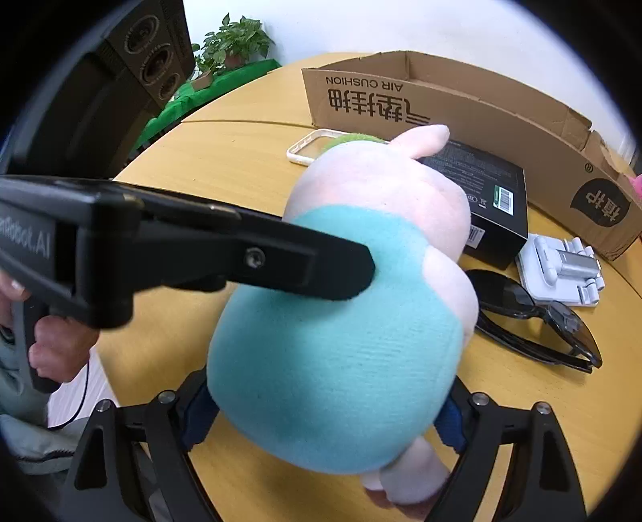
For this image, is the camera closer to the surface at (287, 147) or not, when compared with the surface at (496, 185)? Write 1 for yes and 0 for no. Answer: 0
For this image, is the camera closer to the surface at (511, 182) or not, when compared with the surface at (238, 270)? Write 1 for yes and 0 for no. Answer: 0
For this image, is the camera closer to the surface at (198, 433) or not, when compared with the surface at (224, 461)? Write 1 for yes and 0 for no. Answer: 1
